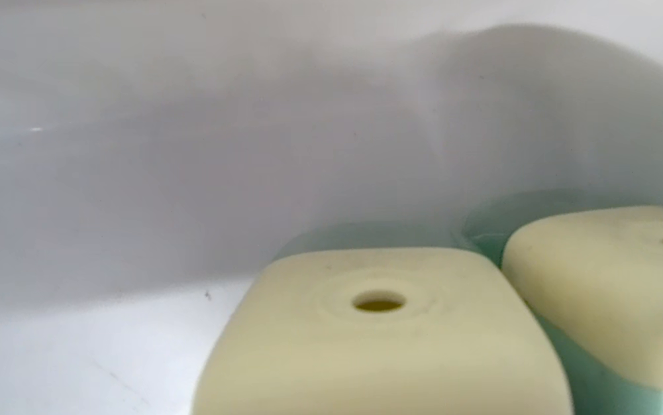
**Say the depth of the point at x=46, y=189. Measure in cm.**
12.3 cm

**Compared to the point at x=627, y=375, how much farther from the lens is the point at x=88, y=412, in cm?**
6.6 cm

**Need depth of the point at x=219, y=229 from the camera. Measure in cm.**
13.0 cm

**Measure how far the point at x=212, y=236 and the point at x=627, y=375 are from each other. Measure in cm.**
10.4 cm

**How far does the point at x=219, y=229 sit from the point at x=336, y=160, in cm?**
3.8 cm

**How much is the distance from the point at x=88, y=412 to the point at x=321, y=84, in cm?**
10.9 cm

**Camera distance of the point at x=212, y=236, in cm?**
13.0 cm

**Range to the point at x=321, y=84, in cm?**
12.8 cm

